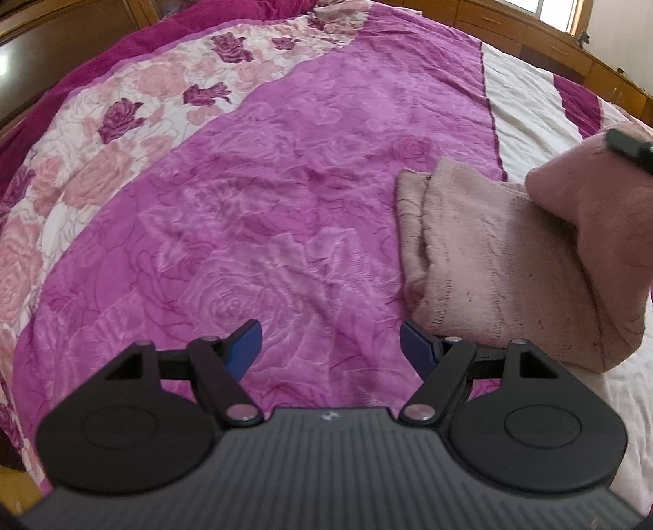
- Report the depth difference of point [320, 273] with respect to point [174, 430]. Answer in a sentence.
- The gap is 7.1 inches.
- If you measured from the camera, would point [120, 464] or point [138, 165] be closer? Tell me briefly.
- Closer: point [120, 464]
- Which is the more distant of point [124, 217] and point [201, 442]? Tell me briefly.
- point [124, 217]
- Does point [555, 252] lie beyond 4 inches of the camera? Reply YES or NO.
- YES
